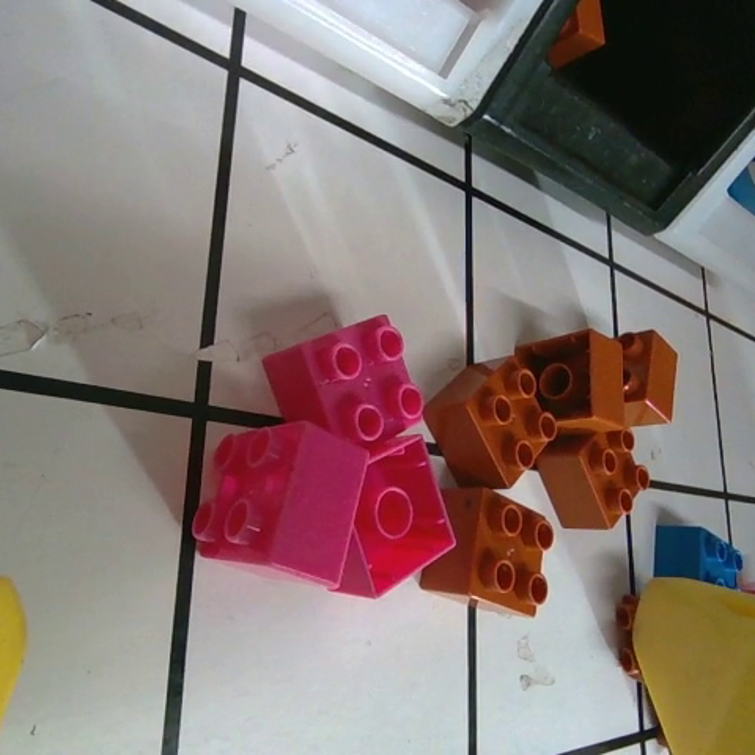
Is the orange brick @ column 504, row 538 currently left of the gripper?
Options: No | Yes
No
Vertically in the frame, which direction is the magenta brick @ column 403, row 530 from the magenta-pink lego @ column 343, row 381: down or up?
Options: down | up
down
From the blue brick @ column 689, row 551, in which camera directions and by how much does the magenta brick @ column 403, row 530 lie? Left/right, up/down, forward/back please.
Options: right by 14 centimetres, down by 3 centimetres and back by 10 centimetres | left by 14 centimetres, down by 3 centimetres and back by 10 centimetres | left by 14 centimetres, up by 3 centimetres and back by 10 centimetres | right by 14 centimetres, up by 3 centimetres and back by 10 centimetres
left by 14 centimetres, up by 3 centimetres and back by 10 centimetres
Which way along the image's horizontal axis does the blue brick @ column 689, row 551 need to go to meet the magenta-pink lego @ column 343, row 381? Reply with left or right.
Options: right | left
left
